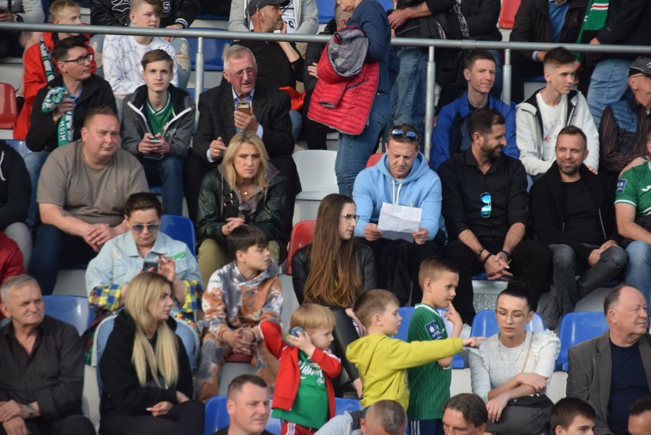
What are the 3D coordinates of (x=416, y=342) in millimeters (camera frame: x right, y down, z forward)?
(430, 586, 10812)

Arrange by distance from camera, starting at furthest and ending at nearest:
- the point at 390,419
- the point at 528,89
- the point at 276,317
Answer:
the point at 528,89, the point at 276,317, the point at 390,419

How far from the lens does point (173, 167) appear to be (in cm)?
1503

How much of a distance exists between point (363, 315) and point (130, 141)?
14.4 ft

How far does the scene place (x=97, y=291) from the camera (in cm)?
1253

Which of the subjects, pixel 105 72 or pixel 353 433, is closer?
pixel 353 433

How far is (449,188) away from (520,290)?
3199mm

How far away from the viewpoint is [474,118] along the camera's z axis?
1547 centimetres

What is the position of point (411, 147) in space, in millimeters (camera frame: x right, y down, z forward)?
(542, -438, 14477)

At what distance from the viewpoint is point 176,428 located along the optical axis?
1100cm

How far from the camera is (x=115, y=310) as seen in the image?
12437mm

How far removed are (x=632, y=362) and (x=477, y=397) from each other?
164cm

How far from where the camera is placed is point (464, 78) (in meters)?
17.0

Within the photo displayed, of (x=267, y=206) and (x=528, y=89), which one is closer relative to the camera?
(x=267, y=206)

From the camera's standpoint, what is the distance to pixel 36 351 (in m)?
11.5

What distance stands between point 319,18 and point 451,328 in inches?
304

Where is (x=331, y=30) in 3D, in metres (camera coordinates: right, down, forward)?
(0.05, -1.47, 18.09)

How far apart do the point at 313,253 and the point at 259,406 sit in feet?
9.26

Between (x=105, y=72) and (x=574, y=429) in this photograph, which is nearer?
(x=574, y=429)

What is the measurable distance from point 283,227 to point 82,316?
242 centimetres

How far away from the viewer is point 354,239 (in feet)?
47.0

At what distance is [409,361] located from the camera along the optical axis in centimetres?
1077

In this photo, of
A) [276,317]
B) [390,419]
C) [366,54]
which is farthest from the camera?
[366,54]
